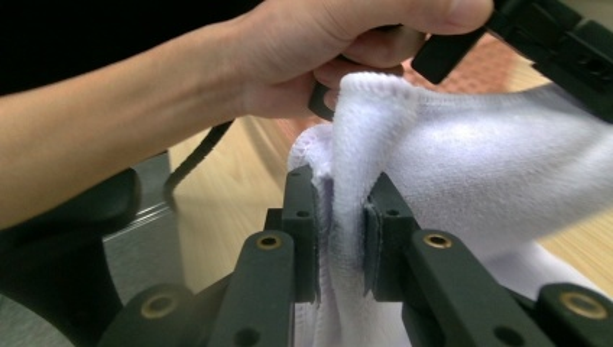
Q: More than 7 centimeters between the camera and the cloth located at x=463, y=166?
A: Yep
Q: Camera-to-spot at x=421, y=159 range? No need to be exact.
A: About 13 centimeters
Q: How far is the spot at x=127, y=284 to the cloth located at x=463, y=166? No need to be exact.
A: About 123 centimeters
